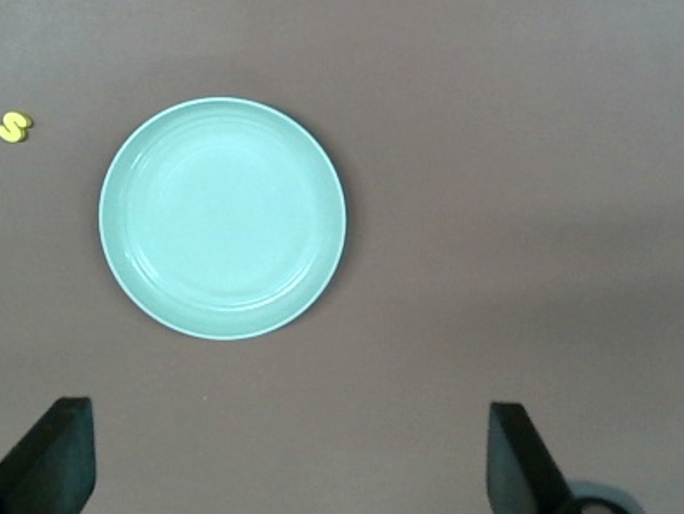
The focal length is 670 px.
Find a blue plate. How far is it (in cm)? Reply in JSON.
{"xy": [223, 200], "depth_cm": 56.0}
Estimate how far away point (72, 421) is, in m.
0.137
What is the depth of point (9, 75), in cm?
54.9
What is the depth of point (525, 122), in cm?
56.3
